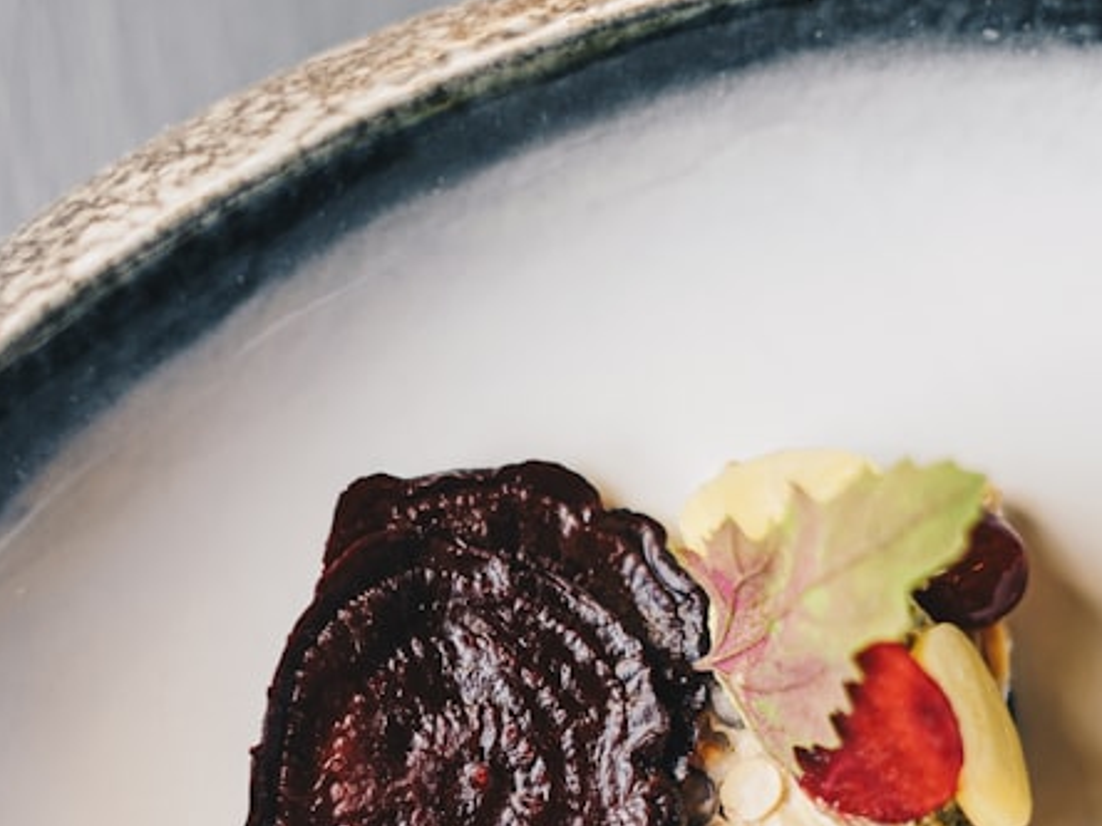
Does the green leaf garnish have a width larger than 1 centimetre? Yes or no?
Yes.
